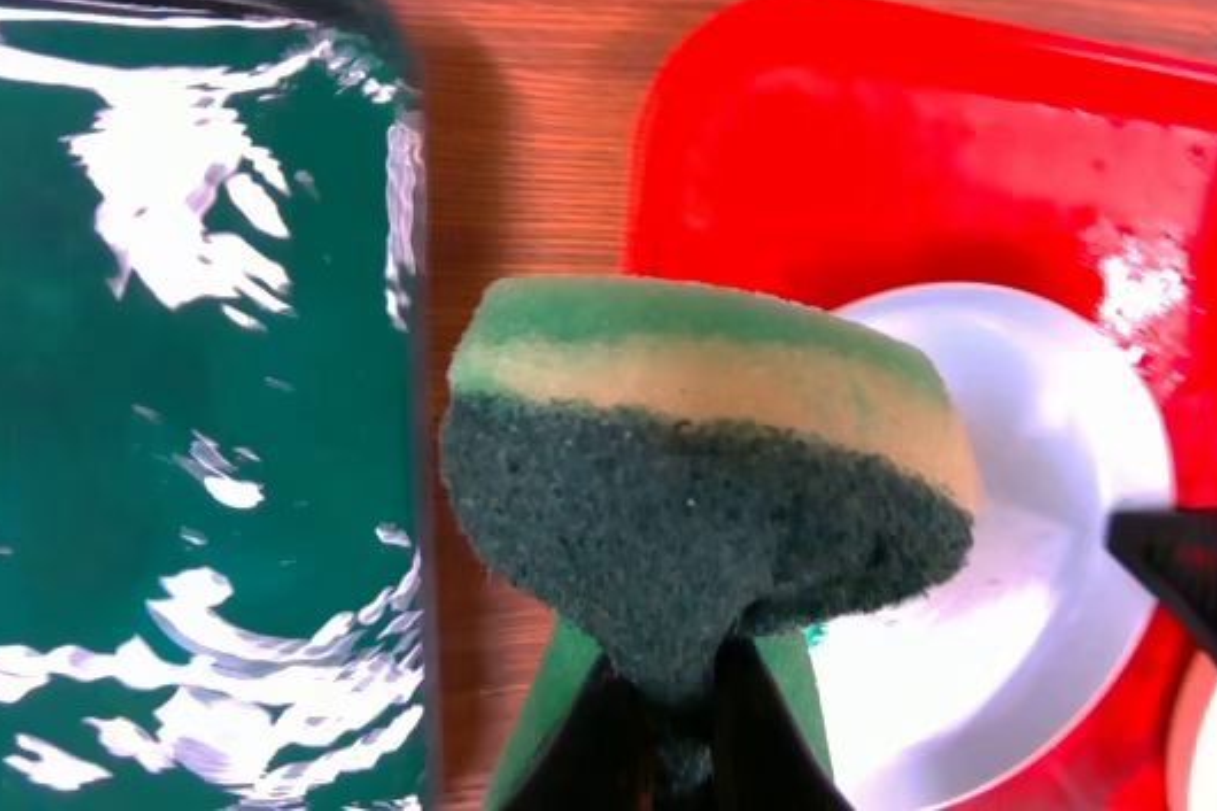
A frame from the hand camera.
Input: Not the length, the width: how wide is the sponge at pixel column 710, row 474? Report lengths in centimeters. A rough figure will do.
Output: 6 cm.
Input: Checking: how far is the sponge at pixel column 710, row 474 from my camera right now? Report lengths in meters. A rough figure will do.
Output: 0.07 m.
